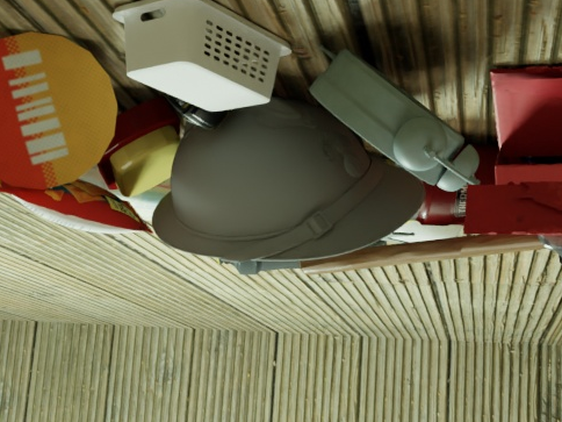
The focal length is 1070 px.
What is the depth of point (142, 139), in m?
1.02
